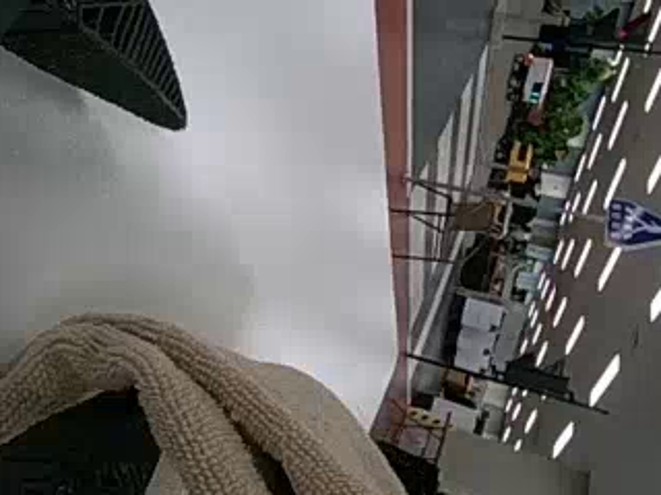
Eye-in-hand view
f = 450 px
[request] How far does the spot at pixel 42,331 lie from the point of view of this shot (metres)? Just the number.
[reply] 0.172
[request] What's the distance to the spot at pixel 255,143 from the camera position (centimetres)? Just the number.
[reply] 26.3
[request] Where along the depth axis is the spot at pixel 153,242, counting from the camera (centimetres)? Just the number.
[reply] 21.2
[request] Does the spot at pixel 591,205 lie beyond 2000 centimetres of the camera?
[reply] No.
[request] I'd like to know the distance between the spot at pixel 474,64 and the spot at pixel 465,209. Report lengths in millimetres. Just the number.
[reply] 2204
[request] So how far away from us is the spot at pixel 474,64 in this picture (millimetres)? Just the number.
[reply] 4789
